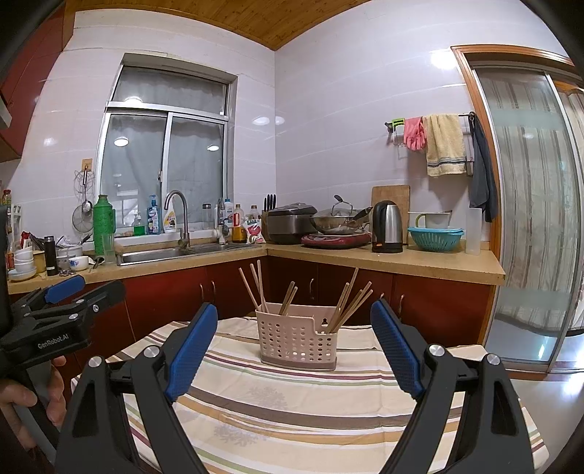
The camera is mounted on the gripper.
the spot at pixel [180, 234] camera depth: 1326 millimetres.
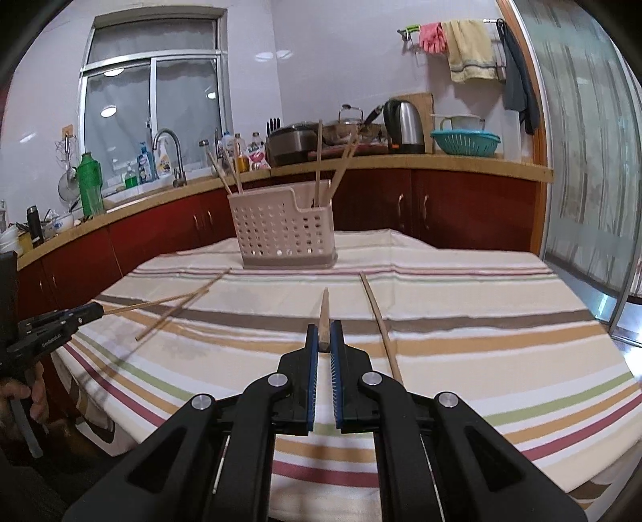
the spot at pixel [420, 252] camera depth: 445 millimetres.
